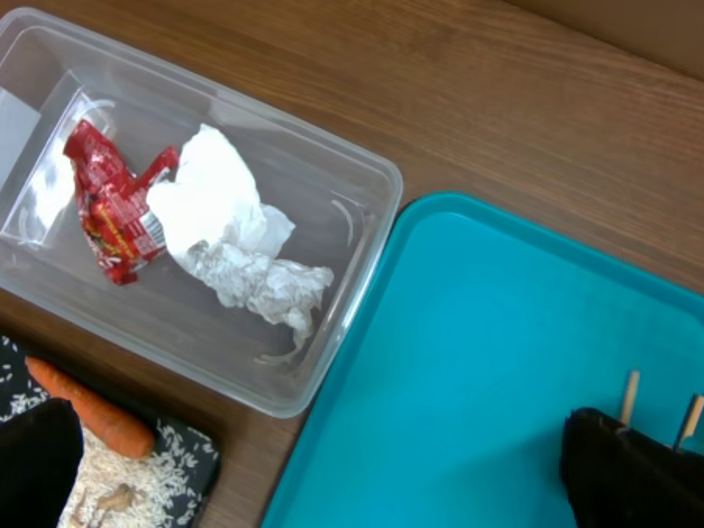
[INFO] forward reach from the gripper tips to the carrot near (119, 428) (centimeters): 22
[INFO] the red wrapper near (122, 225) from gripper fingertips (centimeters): 36
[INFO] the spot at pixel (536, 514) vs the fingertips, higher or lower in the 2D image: lower
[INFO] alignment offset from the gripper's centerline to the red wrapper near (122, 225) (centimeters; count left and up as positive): [16, -9]
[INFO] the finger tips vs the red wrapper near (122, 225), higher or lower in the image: lower
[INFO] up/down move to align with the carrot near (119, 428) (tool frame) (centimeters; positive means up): -23
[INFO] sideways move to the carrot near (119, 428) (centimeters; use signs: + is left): 16
